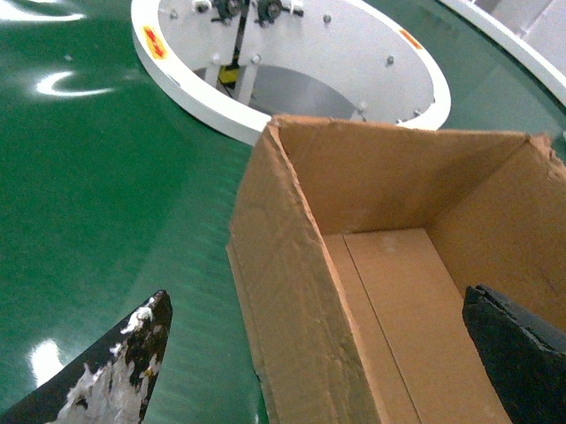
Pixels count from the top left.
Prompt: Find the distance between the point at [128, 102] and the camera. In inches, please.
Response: 19.3in

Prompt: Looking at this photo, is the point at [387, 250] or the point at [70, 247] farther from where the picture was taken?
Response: The point at [387, 250]

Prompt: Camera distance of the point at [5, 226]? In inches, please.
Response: 13.9in

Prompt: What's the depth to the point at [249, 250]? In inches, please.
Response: 12.4in

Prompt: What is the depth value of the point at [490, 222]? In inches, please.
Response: 17.3in

